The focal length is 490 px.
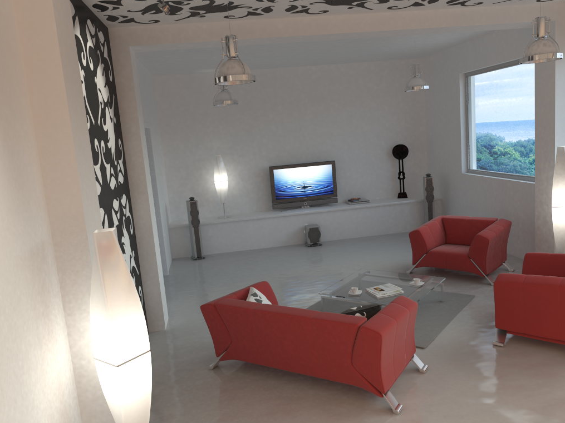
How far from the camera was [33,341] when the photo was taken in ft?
8.10

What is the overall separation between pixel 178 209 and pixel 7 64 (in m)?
7.57

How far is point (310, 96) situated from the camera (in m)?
10.1

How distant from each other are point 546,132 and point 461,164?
2716 millimetres

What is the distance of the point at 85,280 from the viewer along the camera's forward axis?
296 centimetres

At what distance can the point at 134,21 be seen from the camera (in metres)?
5.19

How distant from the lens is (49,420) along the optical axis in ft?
8.43

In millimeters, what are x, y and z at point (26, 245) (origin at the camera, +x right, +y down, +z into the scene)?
(-1304, 176, 2512)

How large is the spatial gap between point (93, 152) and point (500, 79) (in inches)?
256

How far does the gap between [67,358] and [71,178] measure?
107cm

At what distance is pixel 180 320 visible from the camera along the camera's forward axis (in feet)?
20.4

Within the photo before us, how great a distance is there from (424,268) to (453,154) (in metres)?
2.90

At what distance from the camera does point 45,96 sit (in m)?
2.78

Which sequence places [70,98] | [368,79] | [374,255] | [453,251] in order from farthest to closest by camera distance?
[368,79], [374,255], [453,251], [70,98]

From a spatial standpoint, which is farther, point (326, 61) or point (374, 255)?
point (326, 61)

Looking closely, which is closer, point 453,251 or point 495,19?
point 495,19

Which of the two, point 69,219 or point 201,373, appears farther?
point 201,373

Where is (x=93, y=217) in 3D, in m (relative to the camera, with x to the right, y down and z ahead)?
(-1.19, 0.04, 3.11)

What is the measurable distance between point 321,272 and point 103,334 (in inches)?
211

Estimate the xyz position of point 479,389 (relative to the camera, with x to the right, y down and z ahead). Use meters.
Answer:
(1.63, 1.47, 4.08)

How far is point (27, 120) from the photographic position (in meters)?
2.71

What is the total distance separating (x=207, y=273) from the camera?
8.26 m

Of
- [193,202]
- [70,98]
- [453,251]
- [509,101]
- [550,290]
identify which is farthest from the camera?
[193,202]
